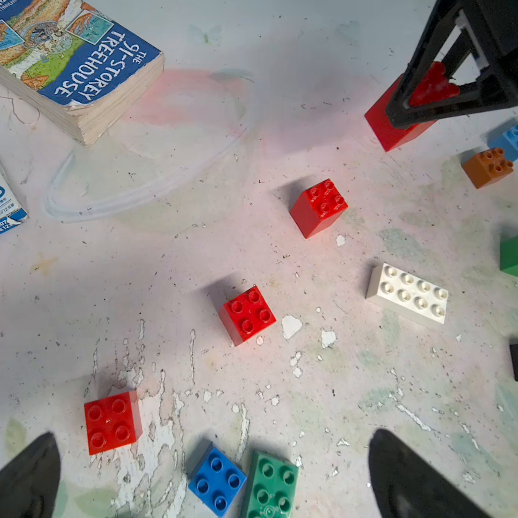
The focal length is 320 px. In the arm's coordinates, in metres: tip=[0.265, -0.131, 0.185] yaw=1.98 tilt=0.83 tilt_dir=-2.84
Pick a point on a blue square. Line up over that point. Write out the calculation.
Blue square: pixel (215, 479)
Where the gripper would land: (191, 402)
Error right in the picture ≈ 0.019 m
Error up in the picture ≈ -0.047 m
Picture right, in the arm's axes = (cos(yaw), sin(yaw)) = (cos(1.98), sin(1.98)) = (-0.398, 0.917)
Picture up, in the arm's axes = (-sin(yaw), cos(yaw)) = (-0.917, -0.398)
Move = error right * picture right + error up * picture up = 0.019 * (-0.398, 0.917) + (-0.047) * (-0.917, -0.398) = (0.036, 0.036) m
New position = tip + move = (0.265, -0.131) + (0.036, 0.036) = (0.301, -0.095) m
Distance to move = sqrt(0.036^2 + 0.036^2) = 0.051 m
Lined up before moving (within 0.02 m)? 0.051 >= 0.02, so no
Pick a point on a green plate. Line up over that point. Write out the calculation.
Green plate: pixel (272, 486)
Where the gripper would land: (191, 402)
Error right in the picture ≈ 0.060 m
Error up in the picture ≈ -0.052 m
Picture right, in the arm's axes = (cos(yaw), sin(yaw)) = (cos(1.98), sin(1.98)) = (-0.398, 0.917)
Picture up, in the arm's axes = (-sin(yaw), cos(yaw)) = (-0.917, -0.398)
Move = error right * picture right + error up * picture up = 0.060 * (-0.398, 0.917) + (-0.052) * (-0.917, -0.398) = (0.024, 0.076) m
New position = tip + move = (0.265, -0.131) + (0.024, 0.076) = (0.289, -0.055) m
Distance to move = sqrt(0.024^2 + 0.076^2) = 0.080 m
Lined up before moving (within 0.02 m)? 0.080 >= 0.02, so no
